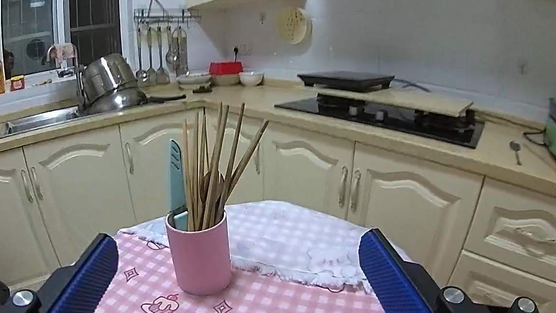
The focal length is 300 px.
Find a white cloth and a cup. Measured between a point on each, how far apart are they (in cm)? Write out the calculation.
White cloth: at (286, 240), depth ≈ 49.4 cm
Cup: at (200, 254), depth ≈ 35.5 cm
Difference in the image plane ≈ 13.2 cm
Depth difference = 49.4 − 35.5 = 13.9 cm
Distance = √(difference in the image plane² + depth difference²) = √(13.2² + 13.9²) = 19.2 cm
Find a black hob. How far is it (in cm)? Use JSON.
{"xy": [463, 130], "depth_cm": 77.1}
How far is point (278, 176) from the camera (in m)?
1.156
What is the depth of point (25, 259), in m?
1.015
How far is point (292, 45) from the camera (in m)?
1.659
